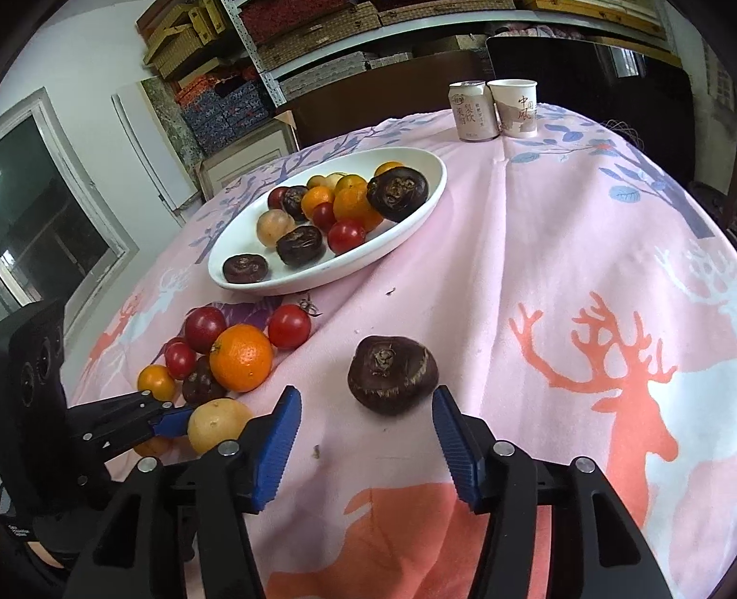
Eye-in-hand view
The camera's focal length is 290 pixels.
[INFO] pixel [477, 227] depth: 0.21m
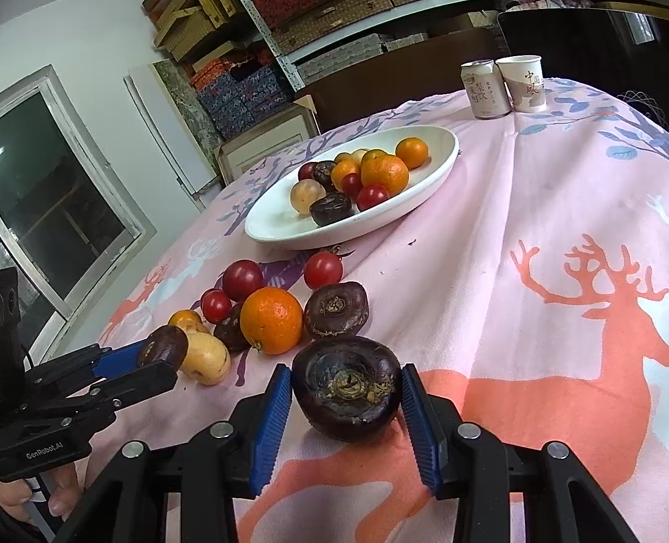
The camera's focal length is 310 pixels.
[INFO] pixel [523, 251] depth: 0.17m
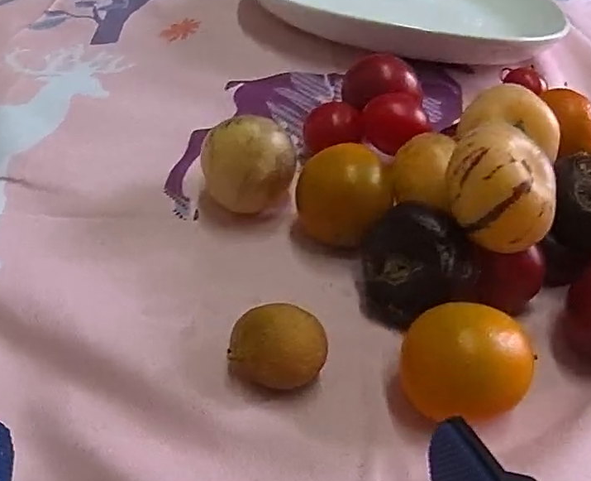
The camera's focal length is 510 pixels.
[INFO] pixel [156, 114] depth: 0.27m
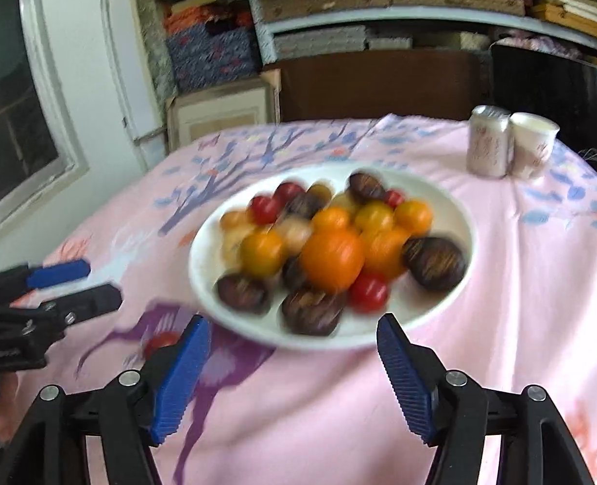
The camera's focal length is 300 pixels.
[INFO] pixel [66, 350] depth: 0.23m
